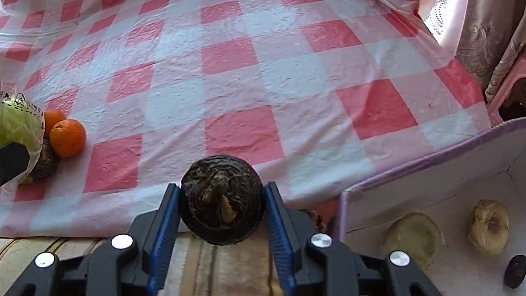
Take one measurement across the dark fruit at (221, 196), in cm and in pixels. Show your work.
Actual span: about 4.0 cm
Edge pixels: (221, 154), (221, 244)
Span in pixels = 244 - 154 = 90 px
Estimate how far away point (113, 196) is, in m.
0.196
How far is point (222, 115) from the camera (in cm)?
22.3
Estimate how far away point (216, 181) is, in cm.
10.8
